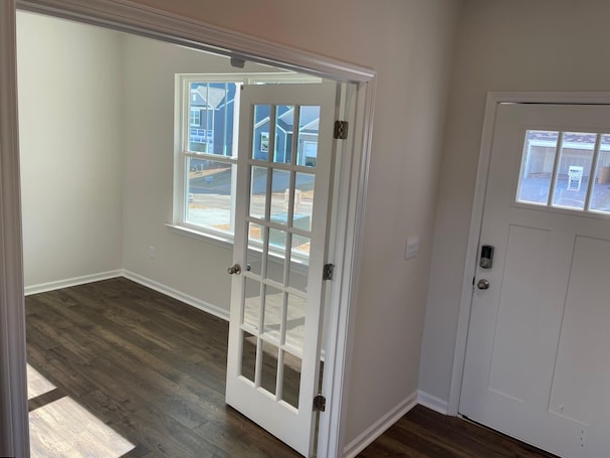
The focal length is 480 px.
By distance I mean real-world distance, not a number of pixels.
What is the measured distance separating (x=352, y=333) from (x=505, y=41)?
1824 millimetres

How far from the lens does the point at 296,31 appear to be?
71.9 inches

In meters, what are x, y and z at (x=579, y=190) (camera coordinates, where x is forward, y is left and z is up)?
(2.51, -1.45, 0.20)

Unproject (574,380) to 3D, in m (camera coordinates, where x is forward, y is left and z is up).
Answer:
(2.65, -1.50, -0.84)

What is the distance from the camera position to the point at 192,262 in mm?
4578

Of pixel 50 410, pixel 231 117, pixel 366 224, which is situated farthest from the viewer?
pixel 231 117

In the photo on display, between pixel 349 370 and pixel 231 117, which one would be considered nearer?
pixel 349 370

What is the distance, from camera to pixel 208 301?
4501 mm

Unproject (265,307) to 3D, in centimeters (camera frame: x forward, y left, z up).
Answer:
(268, 22, -44)

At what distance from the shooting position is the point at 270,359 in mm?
2710

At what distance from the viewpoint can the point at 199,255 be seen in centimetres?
450

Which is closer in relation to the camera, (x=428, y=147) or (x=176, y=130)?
(x=428, y=147)

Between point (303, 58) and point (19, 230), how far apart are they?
1.17 metres

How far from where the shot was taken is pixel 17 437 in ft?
4.23

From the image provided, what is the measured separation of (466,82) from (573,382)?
1.81 metres

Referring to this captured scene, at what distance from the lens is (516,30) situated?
2.61 meters

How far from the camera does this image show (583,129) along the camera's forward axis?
2.47 meters

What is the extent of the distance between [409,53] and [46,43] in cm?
355

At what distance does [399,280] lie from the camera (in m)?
2.79

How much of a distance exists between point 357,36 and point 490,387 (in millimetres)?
2214

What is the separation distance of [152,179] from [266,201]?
262cm

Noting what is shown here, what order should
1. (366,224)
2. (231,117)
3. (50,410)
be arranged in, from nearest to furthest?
(366,224) < (50,410) < (231,117)

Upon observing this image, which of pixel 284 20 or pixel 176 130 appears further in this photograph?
pixel 176 130
